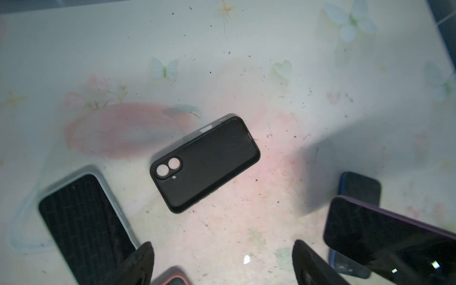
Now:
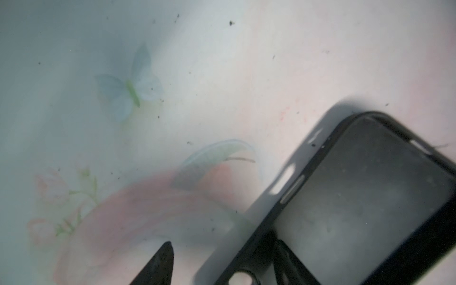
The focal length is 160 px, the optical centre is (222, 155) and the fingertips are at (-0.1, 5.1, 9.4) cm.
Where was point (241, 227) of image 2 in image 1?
[184, 139]
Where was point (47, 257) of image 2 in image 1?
[67, 115]
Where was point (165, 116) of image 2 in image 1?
[174, 86]
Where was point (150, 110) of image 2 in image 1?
[169, 80]
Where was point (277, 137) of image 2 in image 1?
[210, 113]
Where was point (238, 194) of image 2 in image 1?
[189, 127]
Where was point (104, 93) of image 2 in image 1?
[152, 64]
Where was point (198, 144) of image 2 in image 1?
[182, 102]
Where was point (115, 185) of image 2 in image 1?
[135, 99]
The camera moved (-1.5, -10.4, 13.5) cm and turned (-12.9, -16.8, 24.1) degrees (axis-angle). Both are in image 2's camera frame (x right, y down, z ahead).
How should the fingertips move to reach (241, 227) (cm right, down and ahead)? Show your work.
Match in image 1: (184, 139)
Lens distortion: small
With the camera's turn undone = (184, 139) rotated by (12.9, 16.8, -24.1) degrees = (219, 111)
Parallax in y = 111 - 227 = -116 px
Pixels from centre = 111 - 155 = -44 px
Depth = (focal length × move down - pixels from centre × move ahead) / parallax = (160 × (-10.4) - (-44) × 13.5) / (-116) = (-1664 - (-594)) / (-116) = -1070 / (-116) = 9.2 cm
Right of the camera ≈ 1.1 cm
Down from the camera ≈ 3.8 cm
Offset = (right, down, depth) - fingertips = (1.1, 3.8, 9.2) - (-0.1, 5.1, 9.4) = (1.2, -1.3, -0.2) cm
Between the fingers? maybe
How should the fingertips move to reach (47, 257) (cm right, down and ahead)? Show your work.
Match in image 1: (67, 115)
Lens distortion: small, but non-square pixels can throw off triangulation
Estimated depth ≈ 12.8 cm
Right of the camera ≈ -14.1 cm
Down from the camera ≈ 7.6 cm
Offset = (right, down, depth) - fingertips = (-14.1, 7.6, 12.8) - (-0.1, 5.1, 9.4) = (-14.0, 2.5, 3.4) cm
Between the fingers? no
